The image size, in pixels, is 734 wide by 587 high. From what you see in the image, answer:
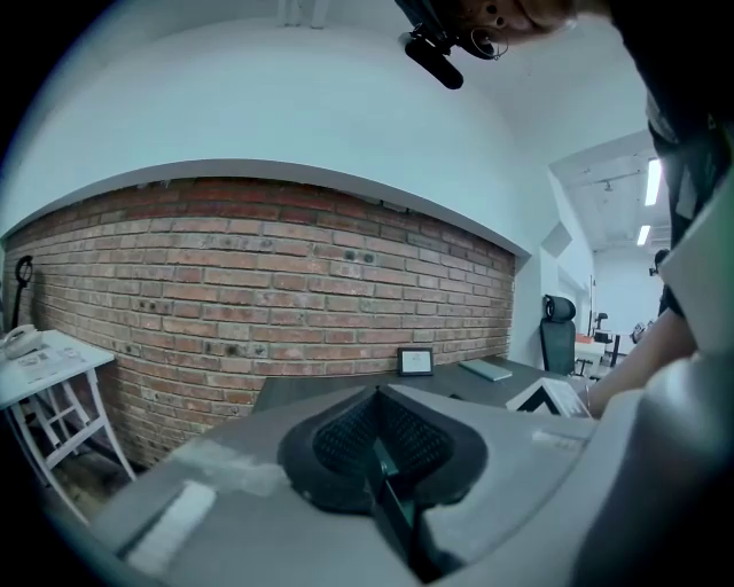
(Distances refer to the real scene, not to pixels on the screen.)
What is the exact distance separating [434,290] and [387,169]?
1.649ft

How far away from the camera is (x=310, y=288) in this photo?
1.797 ft

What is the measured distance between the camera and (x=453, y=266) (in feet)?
2.470

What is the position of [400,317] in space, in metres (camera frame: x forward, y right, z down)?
(0.661, 0.123, 0.086)

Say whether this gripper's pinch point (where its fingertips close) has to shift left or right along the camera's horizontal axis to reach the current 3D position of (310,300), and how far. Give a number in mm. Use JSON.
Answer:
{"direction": "left", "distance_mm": 201}

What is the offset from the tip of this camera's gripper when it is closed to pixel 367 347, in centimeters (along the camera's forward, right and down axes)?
(50.6, -1.4, 14.1)

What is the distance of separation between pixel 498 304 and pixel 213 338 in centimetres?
133.5

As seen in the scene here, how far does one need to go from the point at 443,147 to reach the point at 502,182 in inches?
17.80

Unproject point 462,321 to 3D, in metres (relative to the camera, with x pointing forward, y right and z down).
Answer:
(0.776, 0.454, 0.129)

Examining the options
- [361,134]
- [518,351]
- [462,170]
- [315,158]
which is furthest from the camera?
[518,351]

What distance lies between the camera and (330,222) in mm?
565

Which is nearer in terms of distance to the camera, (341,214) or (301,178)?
(301,178)

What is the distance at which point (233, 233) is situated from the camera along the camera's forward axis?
1.498 ft

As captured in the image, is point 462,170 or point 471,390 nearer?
point 471,390

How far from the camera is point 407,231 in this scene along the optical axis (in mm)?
668

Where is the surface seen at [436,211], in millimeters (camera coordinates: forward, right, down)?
(612, 262, -327)

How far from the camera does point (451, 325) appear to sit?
0.750 m

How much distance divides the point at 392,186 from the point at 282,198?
0.369m

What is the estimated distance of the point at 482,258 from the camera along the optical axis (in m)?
0.828

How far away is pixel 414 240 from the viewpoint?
680 millimetres

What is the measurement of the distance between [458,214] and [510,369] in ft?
2.455

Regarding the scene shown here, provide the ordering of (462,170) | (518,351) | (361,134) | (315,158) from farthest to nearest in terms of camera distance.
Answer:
(518,351)
(462,170)
(361,134)
(315,158)

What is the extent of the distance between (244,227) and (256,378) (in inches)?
19.65

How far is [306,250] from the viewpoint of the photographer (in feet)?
1.776

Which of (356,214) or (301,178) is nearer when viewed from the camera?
(301,178)

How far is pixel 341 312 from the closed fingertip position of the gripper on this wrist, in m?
0.485

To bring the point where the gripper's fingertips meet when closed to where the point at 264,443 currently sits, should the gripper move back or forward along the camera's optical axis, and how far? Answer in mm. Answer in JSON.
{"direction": "back", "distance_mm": 64}
